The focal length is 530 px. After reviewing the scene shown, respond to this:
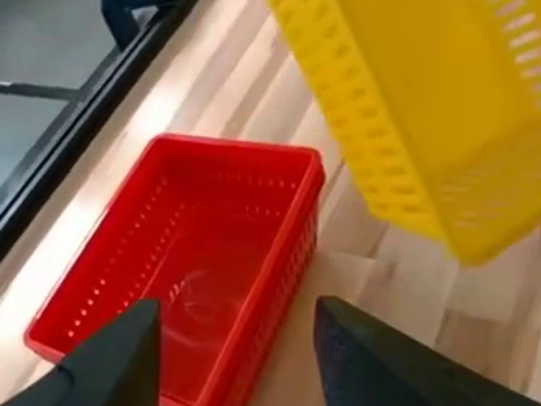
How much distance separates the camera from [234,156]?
31.8cm

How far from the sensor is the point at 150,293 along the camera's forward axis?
1.078 feet

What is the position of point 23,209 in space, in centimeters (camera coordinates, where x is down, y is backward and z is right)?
(0.5, -41.9, -20.5)

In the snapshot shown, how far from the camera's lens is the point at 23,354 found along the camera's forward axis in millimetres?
341

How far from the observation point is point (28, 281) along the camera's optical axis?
0.383 m

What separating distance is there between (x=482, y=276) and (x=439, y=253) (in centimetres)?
2.6

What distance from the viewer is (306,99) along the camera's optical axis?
1.422ft

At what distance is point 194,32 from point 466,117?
0.351 metres

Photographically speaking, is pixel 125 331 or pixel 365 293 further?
pixel 365 293

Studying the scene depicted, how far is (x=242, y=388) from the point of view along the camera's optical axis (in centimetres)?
26.3

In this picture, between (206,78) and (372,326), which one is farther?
(206,78)

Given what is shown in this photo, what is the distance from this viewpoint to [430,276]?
1.017 feet

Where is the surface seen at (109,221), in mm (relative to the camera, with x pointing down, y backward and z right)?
(11, -303, -95)

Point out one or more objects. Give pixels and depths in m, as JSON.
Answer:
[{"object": "red basket", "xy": [184, 275], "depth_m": 0.335}, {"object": "held basket", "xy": [471, 79], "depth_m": 0.268}]

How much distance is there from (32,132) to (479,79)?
2265 millimetres

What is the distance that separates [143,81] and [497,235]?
38.5 centimetres

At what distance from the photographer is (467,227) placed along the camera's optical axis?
0.222 meters

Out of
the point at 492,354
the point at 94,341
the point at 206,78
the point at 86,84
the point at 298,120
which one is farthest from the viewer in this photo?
the point at 86,84
